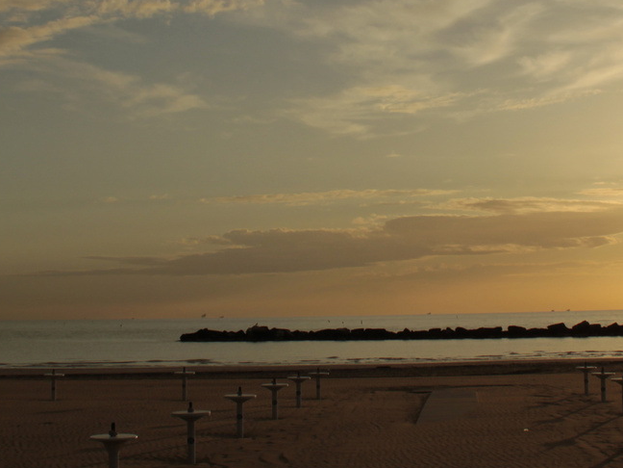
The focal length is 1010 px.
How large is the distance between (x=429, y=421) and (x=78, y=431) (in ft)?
25.0

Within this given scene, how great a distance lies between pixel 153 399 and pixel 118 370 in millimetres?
16476

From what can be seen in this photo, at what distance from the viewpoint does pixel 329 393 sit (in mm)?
32926

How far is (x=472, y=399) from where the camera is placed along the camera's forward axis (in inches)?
1118

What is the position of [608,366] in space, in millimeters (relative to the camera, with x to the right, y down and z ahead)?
(12569, 5582, 42744)

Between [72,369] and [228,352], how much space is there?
22149 millimetres

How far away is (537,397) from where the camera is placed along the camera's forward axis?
2843 centimetres

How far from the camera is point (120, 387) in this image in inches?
1441

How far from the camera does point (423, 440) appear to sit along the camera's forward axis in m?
19.9

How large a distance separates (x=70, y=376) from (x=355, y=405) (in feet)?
60.4

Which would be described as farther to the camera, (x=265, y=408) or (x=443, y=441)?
(x=265, y=408)

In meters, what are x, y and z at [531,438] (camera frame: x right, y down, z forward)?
(4.17, 3.83, 19.33)

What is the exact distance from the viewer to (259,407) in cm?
2735

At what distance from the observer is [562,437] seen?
63.2ft

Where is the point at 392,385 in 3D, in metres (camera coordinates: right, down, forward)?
(2.90, 5.24, 36.01)

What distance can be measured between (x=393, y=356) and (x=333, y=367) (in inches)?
645

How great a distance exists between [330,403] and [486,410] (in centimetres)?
517

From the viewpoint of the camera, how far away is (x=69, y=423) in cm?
2456

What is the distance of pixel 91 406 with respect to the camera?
28.8m
